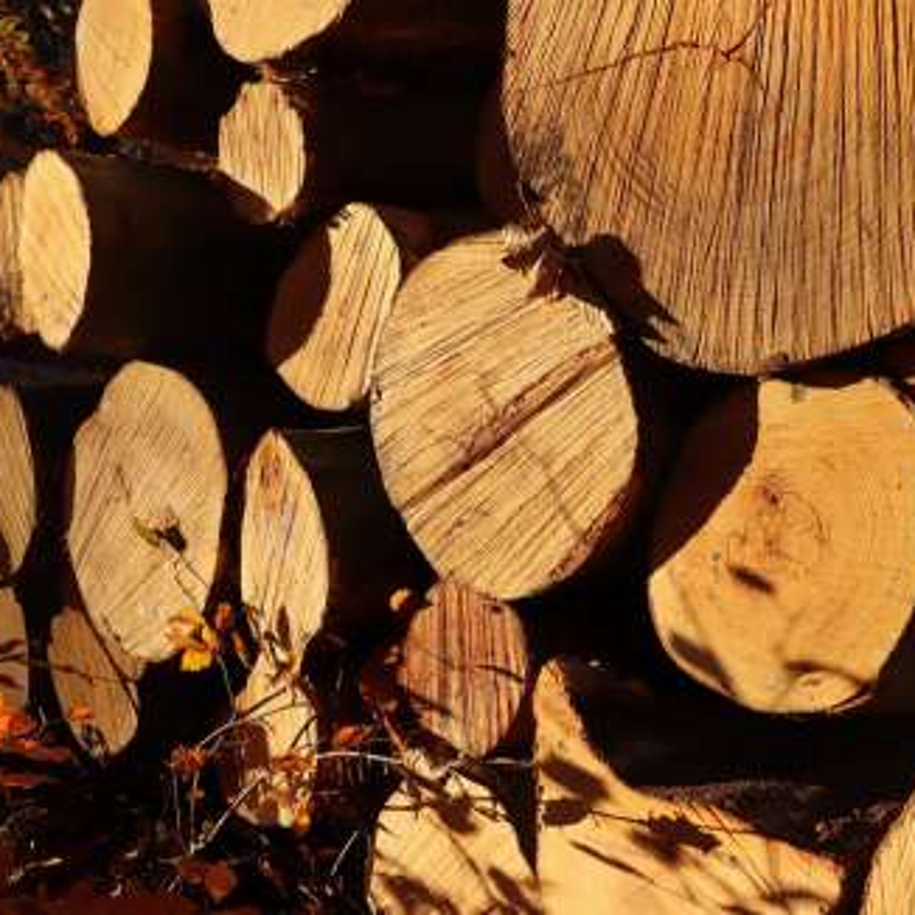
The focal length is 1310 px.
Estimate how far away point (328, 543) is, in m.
2.05
